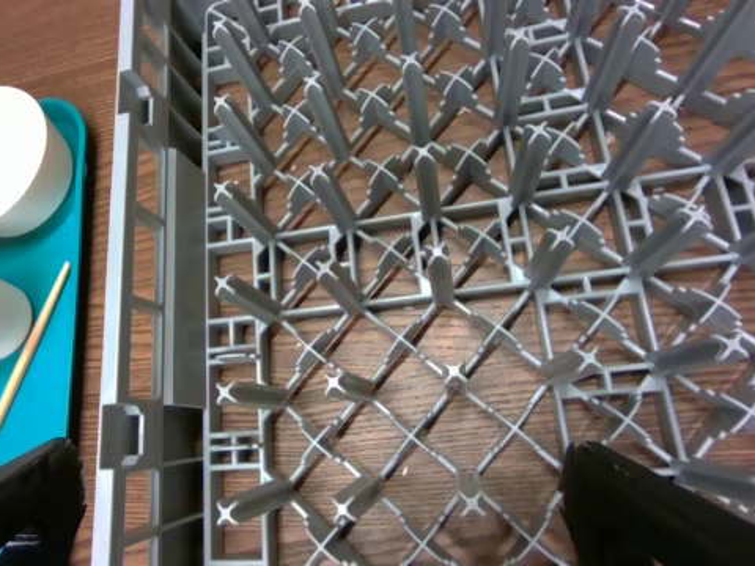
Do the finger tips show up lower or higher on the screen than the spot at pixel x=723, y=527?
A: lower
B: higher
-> B: higher
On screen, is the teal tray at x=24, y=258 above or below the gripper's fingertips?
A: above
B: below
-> A: above
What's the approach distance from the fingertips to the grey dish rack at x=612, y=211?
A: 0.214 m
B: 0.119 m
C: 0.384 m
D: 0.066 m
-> A: 0.214 m
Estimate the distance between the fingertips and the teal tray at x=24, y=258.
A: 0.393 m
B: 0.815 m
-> A: 0.393 m
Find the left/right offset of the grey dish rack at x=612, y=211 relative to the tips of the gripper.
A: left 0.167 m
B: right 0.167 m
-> B: right 0.167 m
